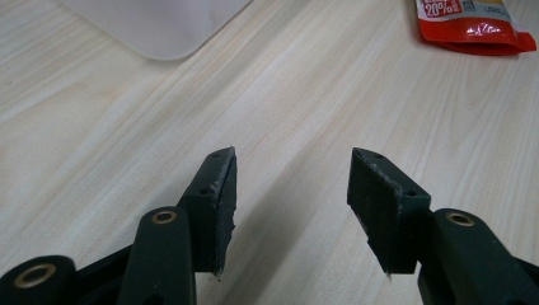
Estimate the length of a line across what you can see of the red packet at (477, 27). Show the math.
True span ~ 6.9 cm
Endpoints: (420, 27), (515, 27)
Span in pixels = 515 - 420 = 95 px
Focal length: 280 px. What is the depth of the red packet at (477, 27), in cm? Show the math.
Distance = focal length * true span / span in pixels = 280 * 6.9 / 95 = 20.3 cm
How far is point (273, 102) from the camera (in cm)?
15.7
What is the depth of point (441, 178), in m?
0.155
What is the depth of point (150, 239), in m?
0.060
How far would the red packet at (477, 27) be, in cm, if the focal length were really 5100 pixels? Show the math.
Distance = focal length * true span / span in pixels = 5100 * 6.9 / 95 = 370.4 cm
